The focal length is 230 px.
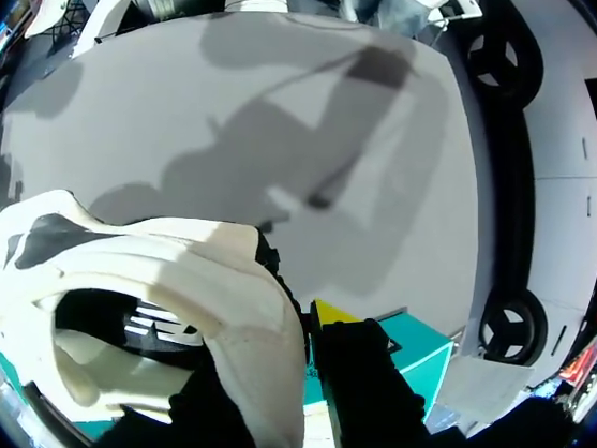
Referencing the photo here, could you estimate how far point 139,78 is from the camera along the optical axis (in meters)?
0.25

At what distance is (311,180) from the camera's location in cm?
33.8

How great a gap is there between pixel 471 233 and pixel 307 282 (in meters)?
0.43

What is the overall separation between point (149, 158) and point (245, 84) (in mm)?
186

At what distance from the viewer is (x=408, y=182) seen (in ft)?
1.26

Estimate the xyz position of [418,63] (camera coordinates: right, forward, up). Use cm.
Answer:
(27.7, 37.5, 37.3)

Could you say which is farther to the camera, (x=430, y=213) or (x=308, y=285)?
(x=430, y=213)

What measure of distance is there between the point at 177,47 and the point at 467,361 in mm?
1001

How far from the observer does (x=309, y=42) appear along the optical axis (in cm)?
31.5

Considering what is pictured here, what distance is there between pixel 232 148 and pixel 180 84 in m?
0.15

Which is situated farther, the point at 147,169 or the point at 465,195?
the point at 465,195

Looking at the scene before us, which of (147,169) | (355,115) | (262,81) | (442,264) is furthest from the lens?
(442,264)

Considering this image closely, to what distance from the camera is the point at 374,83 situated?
1.151ft

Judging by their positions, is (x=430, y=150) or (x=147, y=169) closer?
(x=147, y=169)

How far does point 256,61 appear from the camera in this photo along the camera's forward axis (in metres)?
0.30

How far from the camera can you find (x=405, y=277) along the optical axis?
0.40 metres

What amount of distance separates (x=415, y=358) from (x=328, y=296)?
0.18 metres

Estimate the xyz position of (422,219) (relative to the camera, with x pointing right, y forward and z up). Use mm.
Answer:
(243, 398, 8)

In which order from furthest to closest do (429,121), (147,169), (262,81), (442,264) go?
1. (442,264)
2. (429,121)
3. (262,81)
4. (147,169)

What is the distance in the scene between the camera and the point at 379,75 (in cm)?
35.3

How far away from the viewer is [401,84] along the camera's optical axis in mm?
365

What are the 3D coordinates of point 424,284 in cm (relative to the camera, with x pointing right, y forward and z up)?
(26.5, 41.4, -13.0)

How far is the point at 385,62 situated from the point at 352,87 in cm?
12.2
